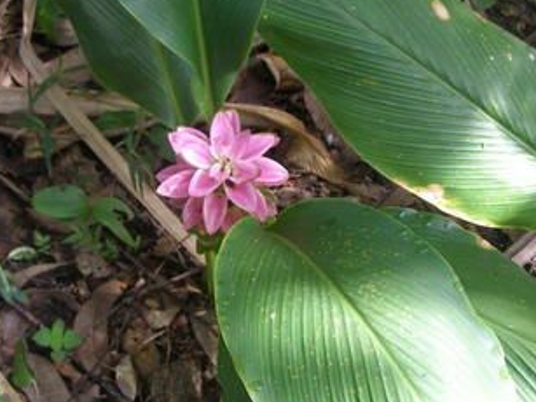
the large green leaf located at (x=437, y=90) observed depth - 0.860m
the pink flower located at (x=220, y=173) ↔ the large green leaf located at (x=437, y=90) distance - 0.166m
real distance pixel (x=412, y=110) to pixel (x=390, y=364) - 0.207m
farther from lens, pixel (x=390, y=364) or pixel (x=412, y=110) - pixel (x=412, y=110)
